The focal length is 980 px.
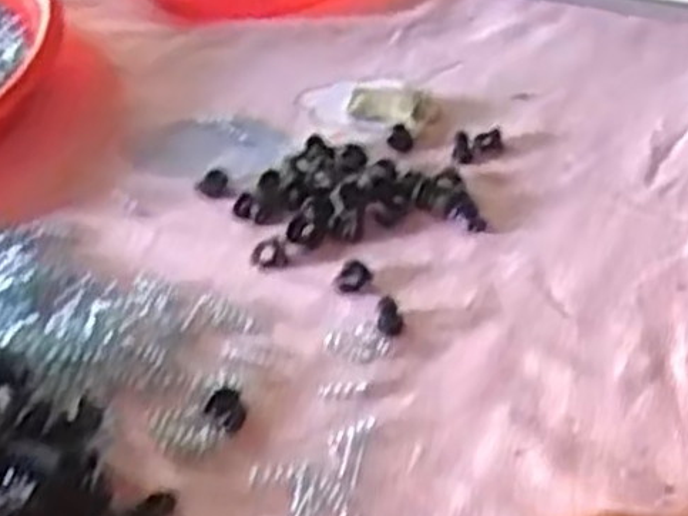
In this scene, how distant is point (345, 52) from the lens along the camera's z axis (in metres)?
0.53

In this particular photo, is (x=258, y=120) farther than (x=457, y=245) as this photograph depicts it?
Yes

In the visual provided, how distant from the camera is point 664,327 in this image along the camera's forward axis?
13.83 inches

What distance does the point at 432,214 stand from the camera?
41.5 centimetres

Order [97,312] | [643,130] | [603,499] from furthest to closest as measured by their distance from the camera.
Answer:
1. [643,130]
2. [97,312]
3. [603,499]

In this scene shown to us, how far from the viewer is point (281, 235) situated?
1.359 feet

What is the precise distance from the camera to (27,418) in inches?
13.19

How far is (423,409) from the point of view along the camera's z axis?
1.113ft

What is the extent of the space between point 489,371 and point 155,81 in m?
0.25

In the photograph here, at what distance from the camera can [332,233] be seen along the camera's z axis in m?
0.41

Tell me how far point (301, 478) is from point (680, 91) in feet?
0.90

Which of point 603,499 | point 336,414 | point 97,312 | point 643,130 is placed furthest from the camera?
point 643,130

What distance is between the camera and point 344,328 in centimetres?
36.8

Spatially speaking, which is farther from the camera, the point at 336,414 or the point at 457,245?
the point at 457,245

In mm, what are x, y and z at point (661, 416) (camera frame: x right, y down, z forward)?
(108, 55, 322)

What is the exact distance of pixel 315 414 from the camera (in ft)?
1.13

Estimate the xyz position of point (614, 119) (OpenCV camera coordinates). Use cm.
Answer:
(12.9, -6.6, 45.0)

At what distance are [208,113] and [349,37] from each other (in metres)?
0.10

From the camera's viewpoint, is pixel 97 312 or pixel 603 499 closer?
pixel 603 499

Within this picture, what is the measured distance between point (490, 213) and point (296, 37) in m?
0.18

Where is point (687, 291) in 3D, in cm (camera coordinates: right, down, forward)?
(13.3, 1.3, 36.3)

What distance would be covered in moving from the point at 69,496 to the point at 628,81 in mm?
323

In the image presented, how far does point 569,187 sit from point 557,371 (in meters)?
0.11
